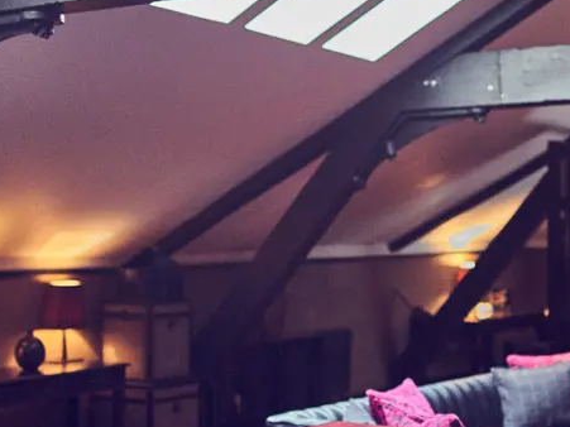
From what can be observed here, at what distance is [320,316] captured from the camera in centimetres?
930

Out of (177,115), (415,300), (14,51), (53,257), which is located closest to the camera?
(14,51)

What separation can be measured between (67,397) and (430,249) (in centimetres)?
501

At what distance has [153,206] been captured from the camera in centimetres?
709

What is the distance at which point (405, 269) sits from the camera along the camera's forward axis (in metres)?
10.5

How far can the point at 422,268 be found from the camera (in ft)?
35.5

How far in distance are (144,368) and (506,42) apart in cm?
307

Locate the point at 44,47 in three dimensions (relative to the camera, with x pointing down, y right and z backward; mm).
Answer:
(-697, -1003, -5016)

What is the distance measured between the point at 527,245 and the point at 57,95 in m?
7.45

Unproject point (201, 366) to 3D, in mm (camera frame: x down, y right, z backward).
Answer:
(1032, -553, -7881)

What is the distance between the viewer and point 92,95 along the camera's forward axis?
553cm

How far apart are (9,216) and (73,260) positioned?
99cm

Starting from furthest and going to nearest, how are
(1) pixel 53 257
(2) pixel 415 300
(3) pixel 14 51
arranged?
(2) pixel 415 300 > (1) pixel 53 257 > (3) pixel 14 51

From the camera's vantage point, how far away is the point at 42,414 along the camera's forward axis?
7.14 meters

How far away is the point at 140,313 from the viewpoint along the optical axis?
7.10 m

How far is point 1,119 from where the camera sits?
5.39 meters

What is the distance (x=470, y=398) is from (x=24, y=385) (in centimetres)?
238

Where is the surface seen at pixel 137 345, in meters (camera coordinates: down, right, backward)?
(0.80, -0.89, -7.15)

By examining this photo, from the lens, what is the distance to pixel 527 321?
35.1 ft

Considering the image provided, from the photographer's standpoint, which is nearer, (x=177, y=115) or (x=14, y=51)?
(x=14, y=51)

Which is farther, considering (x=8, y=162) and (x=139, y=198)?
(x=139, y=198)

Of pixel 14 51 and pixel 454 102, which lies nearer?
pixel 14 51

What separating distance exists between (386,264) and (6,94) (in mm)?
5523
